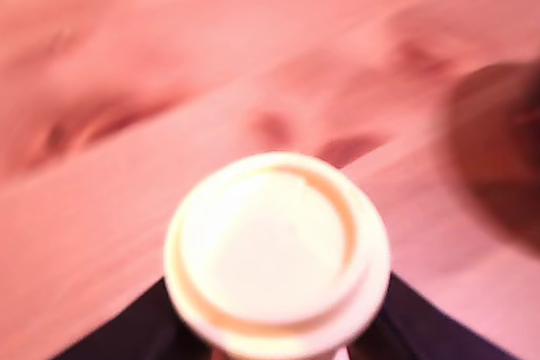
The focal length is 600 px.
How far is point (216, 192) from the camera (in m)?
0.089
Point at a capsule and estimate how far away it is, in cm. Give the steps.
Location: (277, 255)
Edge pixels: (201, 337), (353, 185)
Size in pixels = √((353 - 201)² + (337 - 185)²) = 215 px
Real size ≈ 3.1 cm
Distance = focal length × real size / size in pixels = 600 × 3.1 / 215 = 8.7 cm
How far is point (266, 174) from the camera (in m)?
0.091
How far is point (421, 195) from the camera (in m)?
0.184
